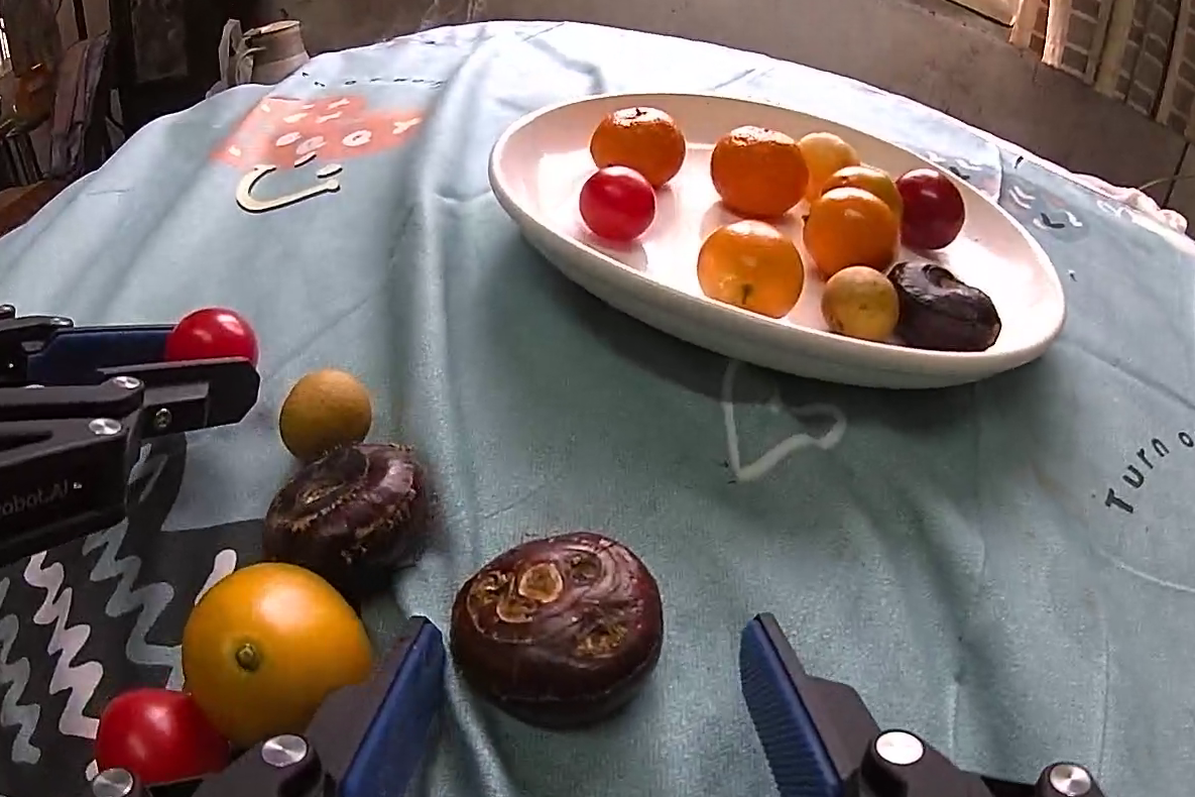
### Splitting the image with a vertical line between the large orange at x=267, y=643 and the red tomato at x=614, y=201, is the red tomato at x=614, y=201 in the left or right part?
right

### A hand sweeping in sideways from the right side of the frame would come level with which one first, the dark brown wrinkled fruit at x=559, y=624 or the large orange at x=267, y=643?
the dark brown wrinkled fruit

